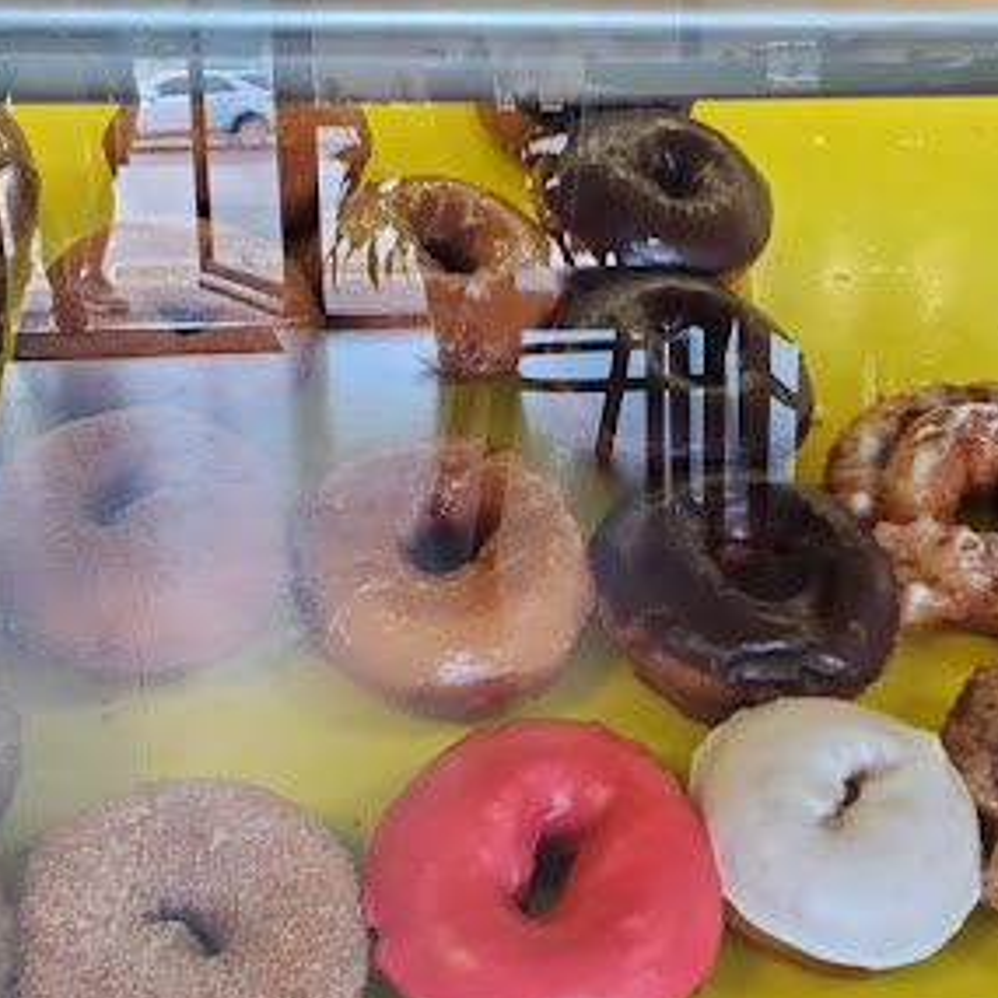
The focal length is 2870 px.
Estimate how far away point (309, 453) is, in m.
0.73
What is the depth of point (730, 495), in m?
0.73
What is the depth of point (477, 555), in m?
0.72
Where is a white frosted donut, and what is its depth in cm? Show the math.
Pixel: (838, 831)
Endpoints: (712, 733), (961, 922)
Span in the image = √((961 − 712)² + (922 − 733)²) = 313 px
Physical span ≈ 7.2 cm
Distance from the camera = focal length × physical span ÷ span in the image = 2870 × 7.2 ÷ 313 = 66.0 cm
